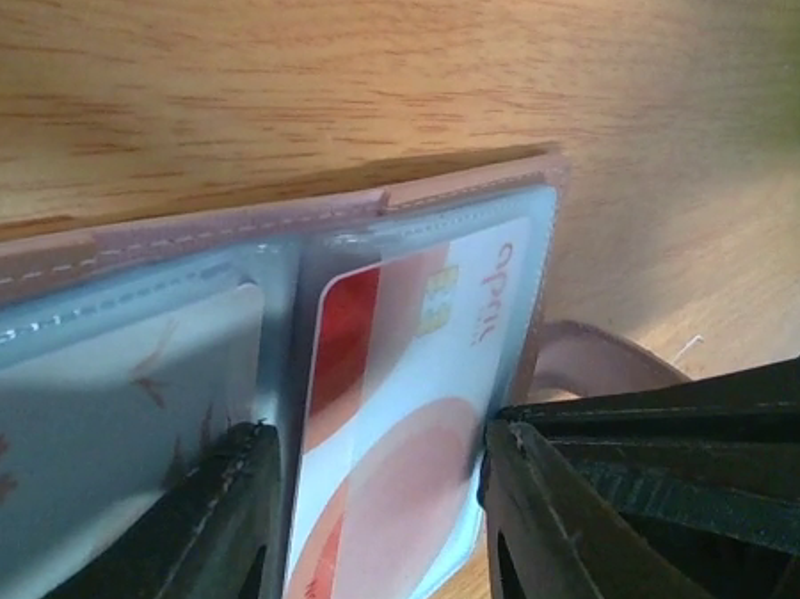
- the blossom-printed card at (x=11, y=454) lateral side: Left
